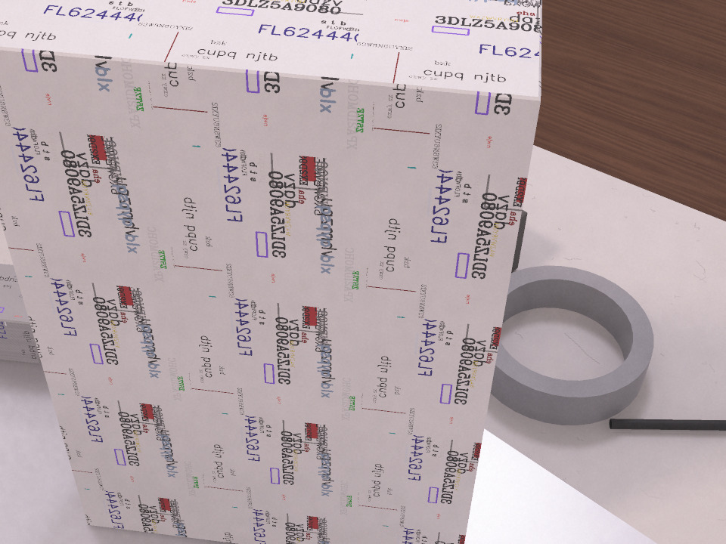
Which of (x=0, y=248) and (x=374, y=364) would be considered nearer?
(x=374, y=364)

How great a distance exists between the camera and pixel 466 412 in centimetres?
42.4

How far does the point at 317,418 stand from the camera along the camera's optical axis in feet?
1.439

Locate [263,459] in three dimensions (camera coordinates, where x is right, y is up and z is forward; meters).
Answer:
(-0.043, -0.081, 0.464)

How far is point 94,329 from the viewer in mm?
417

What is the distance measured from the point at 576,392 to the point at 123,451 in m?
0.235

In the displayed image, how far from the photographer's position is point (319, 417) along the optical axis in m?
0.438

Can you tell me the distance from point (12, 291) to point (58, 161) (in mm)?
250

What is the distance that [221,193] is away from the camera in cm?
35.9

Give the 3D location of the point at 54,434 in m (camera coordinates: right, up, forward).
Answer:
(-0.162, -0.085, 0.560)

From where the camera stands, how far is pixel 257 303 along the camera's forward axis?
395 millimetres

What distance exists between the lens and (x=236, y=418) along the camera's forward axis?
446 mm

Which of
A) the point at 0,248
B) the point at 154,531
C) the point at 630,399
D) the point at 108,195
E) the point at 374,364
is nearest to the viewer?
the point at 108,195

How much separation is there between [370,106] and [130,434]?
210mm

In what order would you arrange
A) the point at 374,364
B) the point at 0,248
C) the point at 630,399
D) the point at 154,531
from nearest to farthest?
the point at 374,364 < the point at 154,531 < the point at 630,399 < the point at 0,248

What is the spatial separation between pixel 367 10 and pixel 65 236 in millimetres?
135

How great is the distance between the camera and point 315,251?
14.65 inches

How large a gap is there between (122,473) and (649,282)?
1.119ft

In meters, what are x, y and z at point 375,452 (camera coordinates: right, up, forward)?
(0.005, -0.076, 0.450)

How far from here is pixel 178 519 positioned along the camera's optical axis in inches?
19.98

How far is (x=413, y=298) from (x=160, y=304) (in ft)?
0.315

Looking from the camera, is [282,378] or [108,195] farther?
[282,378]

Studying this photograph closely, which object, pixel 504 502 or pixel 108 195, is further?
pixel 504 502
